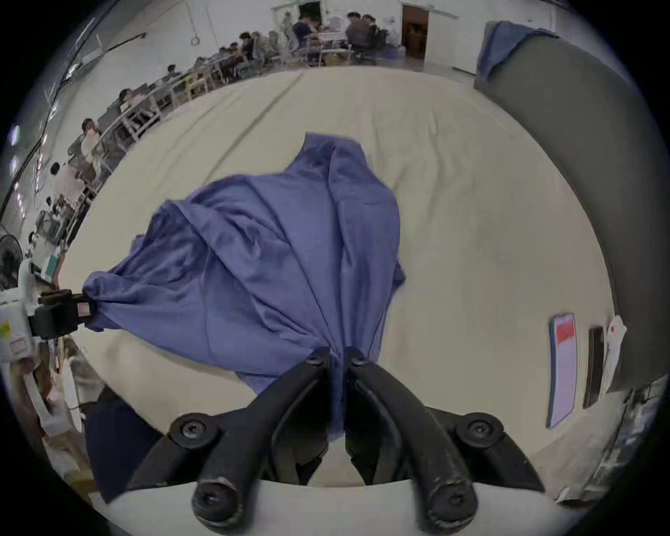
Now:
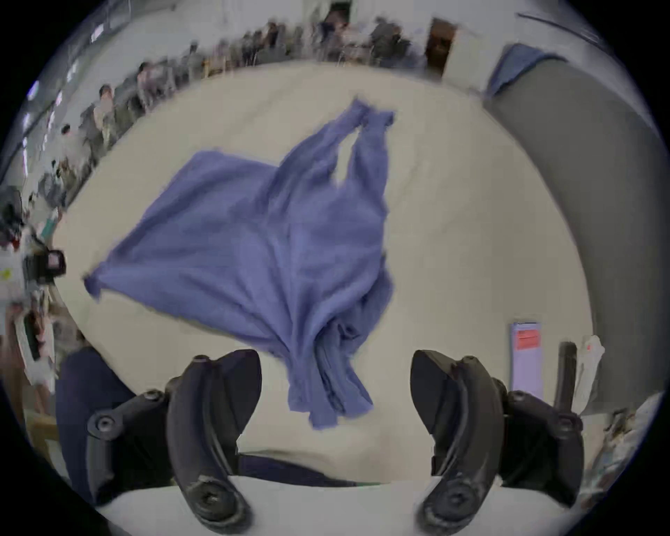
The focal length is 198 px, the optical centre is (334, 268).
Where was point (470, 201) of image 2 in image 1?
[494, 200]
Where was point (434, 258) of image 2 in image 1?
[475, 270]
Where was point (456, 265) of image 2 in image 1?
[495, 274]
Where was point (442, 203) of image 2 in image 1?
[470, 207]
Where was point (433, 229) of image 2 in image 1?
[469, 238]
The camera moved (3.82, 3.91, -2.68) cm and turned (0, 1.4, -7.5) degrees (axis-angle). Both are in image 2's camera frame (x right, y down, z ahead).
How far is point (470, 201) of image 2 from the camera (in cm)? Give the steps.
In image 1: (494, 200)
Lens distortion: too large to triangulate
Depth: about 29.1 cm
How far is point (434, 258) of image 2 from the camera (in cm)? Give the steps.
In image 1: (475, 270)
Lens distortion: too large to triangulate
Depth: about 24.1 cm
